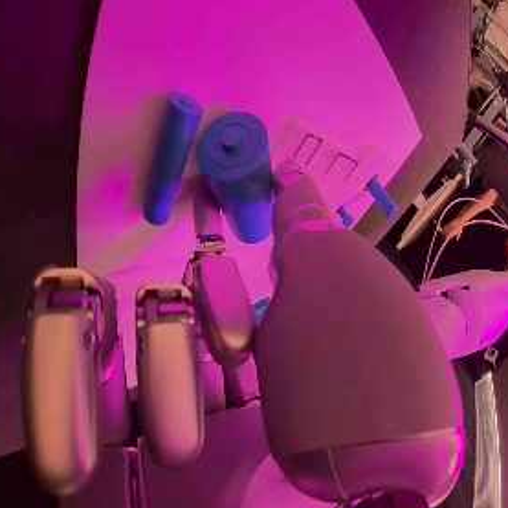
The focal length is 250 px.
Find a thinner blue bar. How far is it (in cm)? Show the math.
Location: (171, 156)
Opposite edges: (150, 223), (188, 96)
Size in the image = √((188 - 150)² + (223 - 96)²) = 133 px
Physical size ≈ 5.0 cm
Distance from the camera = focal length · physical size / size in the image = 250 · 5.0 / 133 = 9.4 cm
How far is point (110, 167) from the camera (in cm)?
9.3
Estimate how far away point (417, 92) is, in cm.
20.3
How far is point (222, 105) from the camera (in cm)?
10.6
